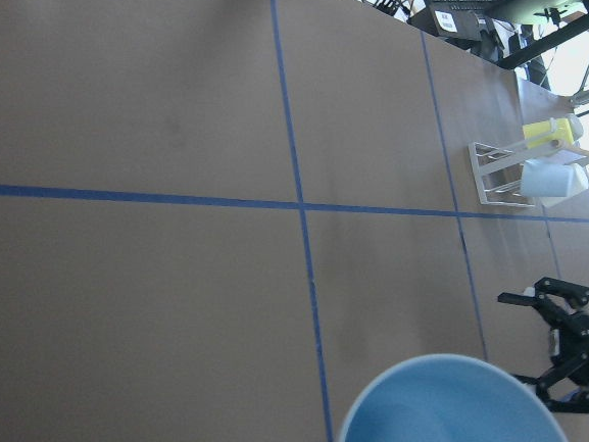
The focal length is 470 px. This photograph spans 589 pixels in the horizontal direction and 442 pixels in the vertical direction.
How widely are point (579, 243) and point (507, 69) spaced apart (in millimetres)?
529

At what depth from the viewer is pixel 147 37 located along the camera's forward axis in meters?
0.559

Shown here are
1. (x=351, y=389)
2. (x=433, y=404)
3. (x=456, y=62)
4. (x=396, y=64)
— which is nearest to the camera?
(x=433, y=404)

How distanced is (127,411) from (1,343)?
0.126 meters

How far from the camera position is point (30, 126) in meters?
0.452

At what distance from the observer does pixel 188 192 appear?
54.5 cm

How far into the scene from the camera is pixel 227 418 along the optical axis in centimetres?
51.1

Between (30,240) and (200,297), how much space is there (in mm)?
176

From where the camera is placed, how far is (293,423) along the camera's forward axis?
0.563 m

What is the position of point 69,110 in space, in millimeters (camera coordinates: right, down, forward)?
(-226, -111, 480)

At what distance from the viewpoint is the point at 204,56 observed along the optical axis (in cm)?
60.7

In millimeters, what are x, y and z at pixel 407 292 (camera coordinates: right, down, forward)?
(182, 115, 759)

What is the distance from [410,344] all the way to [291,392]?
9.72 inches

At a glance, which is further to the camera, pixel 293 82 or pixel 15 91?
pixel 293 82

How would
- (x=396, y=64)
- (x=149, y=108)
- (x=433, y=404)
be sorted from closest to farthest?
(x=433, y=404) < (x=149, y=108) < (x=396, y=64)

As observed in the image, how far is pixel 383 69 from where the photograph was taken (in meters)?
0.865

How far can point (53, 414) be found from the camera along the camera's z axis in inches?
16.13

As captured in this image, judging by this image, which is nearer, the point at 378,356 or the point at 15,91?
the point at 15,91

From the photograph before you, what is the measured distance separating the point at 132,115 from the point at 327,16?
0.424m

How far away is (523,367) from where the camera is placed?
3.099 ft

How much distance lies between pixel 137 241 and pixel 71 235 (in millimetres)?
63

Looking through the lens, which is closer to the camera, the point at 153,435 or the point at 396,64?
the point at 153,435

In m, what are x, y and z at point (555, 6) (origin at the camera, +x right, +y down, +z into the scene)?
(0.689, -0.566, 1.227)
